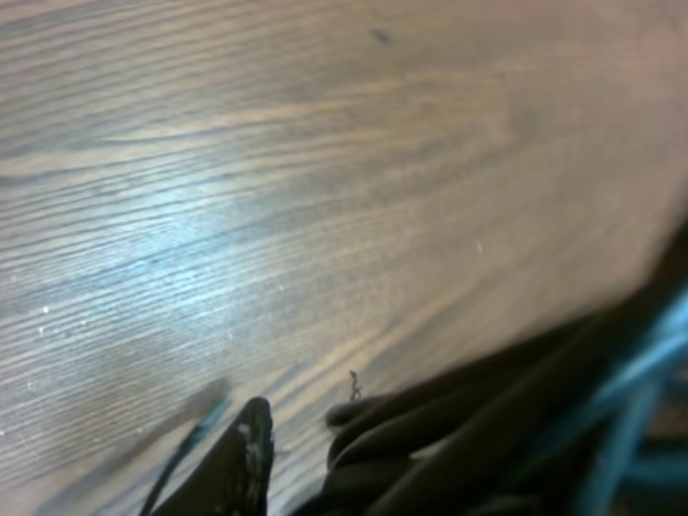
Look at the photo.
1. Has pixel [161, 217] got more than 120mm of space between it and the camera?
yes
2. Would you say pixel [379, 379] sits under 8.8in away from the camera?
no
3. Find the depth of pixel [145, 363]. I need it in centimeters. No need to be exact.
Estimated at 25cm.
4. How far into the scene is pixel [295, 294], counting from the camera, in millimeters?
Estimated at 290mm.
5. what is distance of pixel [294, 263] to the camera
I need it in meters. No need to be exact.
0.29m from the camera.
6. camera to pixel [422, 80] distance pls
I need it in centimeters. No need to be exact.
Close to 36cm.
